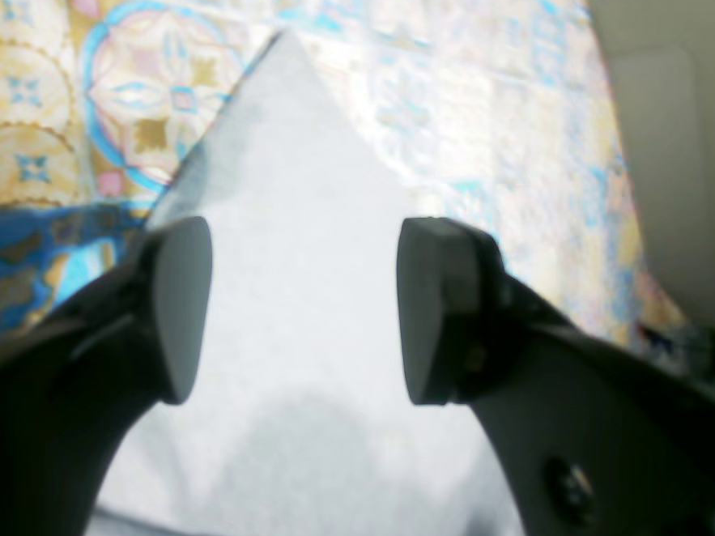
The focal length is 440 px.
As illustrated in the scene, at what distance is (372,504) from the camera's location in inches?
12.62

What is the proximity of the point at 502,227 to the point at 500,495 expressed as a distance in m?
0.280

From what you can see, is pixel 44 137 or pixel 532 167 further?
pixel 532 167

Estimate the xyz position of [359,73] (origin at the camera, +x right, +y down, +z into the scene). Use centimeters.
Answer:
(0.0, -12.0, 27.3)

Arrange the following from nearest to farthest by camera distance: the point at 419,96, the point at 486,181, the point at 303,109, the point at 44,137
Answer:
the point at 44,137 < the point at 303,109 < the point at 419,96 < the point at 486,181

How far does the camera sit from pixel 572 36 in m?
0.515

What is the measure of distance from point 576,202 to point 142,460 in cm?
53.3

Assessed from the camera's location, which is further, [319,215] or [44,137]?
[319,215]

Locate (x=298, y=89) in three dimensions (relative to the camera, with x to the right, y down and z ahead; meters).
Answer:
(-0.033, -0.098, 0.240)

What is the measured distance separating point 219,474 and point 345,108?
219 millimetres

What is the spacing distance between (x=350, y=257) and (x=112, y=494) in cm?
17.9

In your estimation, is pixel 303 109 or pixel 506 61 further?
pixel 506 61

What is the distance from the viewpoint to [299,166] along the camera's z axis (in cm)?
24.7

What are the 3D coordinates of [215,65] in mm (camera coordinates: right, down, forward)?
(-68, -96, 204)

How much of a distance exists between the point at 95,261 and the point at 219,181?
0.224 feet

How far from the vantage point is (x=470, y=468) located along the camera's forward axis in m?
0.423

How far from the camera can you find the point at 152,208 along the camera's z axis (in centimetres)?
18.8

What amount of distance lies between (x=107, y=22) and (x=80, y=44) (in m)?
0.015

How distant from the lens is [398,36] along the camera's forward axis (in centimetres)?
29.8

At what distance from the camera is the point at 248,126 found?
220 millimetres

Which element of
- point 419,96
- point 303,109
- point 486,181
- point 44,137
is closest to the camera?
point 44,137

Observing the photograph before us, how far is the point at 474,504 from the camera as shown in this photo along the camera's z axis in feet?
1.405

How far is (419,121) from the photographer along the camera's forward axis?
1.056 feet
